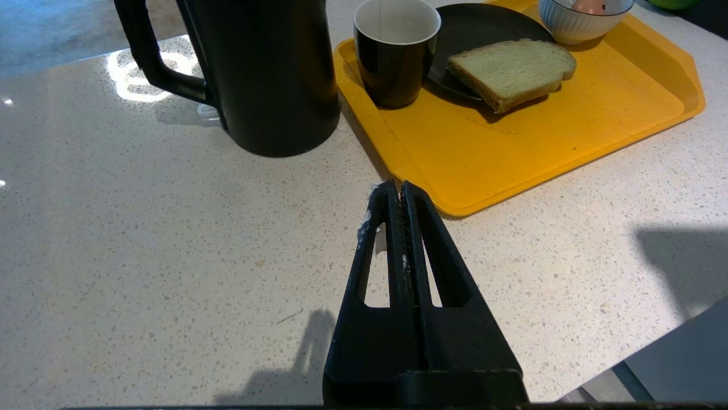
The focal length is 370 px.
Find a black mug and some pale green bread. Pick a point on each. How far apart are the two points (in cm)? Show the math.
Black mug: at (261, 43), depth ≈ 30.2 cm
Pale green bread: at (512, 72), depth ≈ 44.2 cm
Gap across the image ≈ 26.5 cm
Depth gap = 44.2 − 30.2 = 14.0 cm
Straight-line distance = √(gap across the image² + depth gap²) = √(26.5² + 14.0²) = 30.0 cm
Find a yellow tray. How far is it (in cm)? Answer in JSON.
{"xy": [474, 154], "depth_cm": 41.7}
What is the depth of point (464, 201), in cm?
38.3
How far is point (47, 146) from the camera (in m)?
0.42
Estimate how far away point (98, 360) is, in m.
0.30
